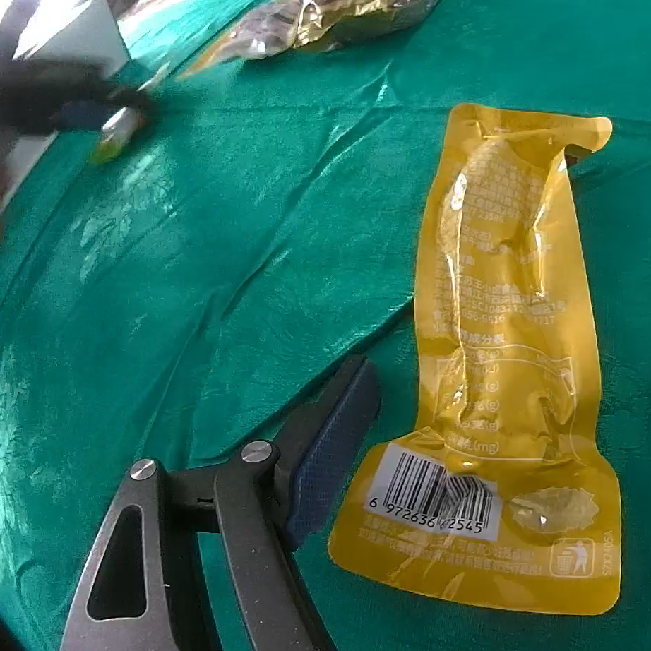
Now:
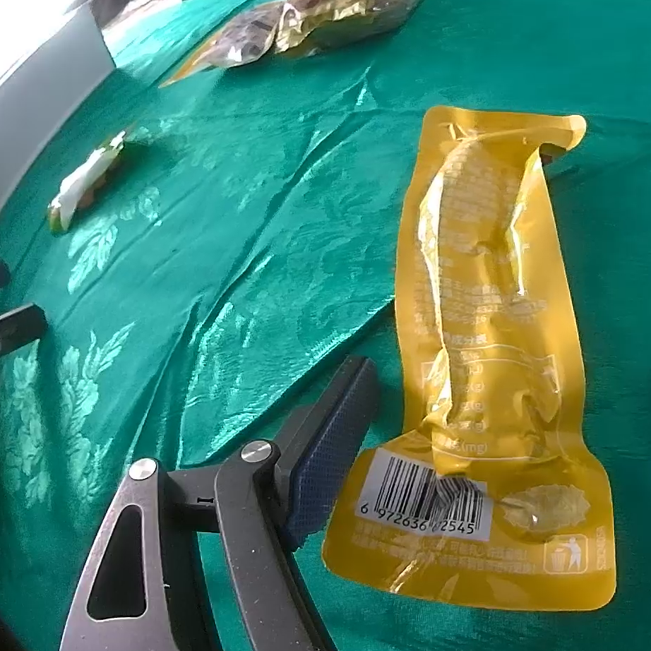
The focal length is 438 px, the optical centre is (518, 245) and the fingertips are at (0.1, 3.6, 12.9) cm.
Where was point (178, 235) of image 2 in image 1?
[193, 227]
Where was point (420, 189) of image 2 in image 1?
[443, 187]
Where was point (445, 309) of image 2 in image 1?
[464, 307]
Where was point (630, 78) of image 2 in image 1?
[649, 80]
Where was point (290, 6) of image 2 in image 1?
[310, 0]
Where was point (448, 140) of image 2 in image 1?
[472, 138]
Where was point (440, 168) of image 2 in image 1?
[464, 166]
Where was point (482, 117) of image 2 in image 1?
[508, 116]
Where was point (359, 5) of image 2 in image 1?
[380, 1]
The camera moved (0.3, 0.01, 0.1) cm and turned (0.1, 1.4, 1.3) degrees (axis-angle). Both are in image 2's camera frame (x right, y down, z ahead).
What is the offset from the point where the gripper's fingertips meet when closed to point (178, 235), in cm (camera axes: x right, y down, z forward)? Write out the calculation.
In image 1: (193, 227)
Lens distortion: too large to triangulate
Depth by eye ≈ 15.5 cm
Right of the camera ≈ -15.5 cm
Down from the camera ≈ -0.5 cm
From the fingertips = (right, down, depth) - fingertips = (-15.5, -0.5, 15.5) - (0.1, 3.6, 12.9) = (-15.6, -4.1, 2.6) cm
Between the fingers? no
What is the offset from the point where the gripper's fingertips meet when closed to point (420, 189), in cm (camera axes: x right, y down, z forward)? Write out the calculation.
In image 1: (443, 187)
Lens distortion: small
With the camera's turn undone = (443, 187) rotated by (-0.1, -1.4, -1.3) degrees = (431, 189)
Parallax in x = 431 - 420 = 11 px
Pixels from centre = 431 - 518 = -87 px
Depth = (focal length * move right - pixels from centre * move ahead) / parallax = (438 * 0.3 - (-87) * 0.1) / 11 = (131.4 - (-8.7)) / 11 = 140.1 / 11 = 12.7 cm
Right of the camera = (x - centre x) * depth / focal length = (420 - 518) * 12.7 / 438 = -2.8 cm
Down from the camera = (y - centre y) * depth / focal length = (189 - 245) * 12.7 / 438 = -1.6 cm
From the fingertips = (right, down, depth) - fingertips = (-2.8, -1.6, 12.7) - (0.1, 3.6, 12.9) = (-2.9, -5.2, -0.2) cm
Between the fingers? no
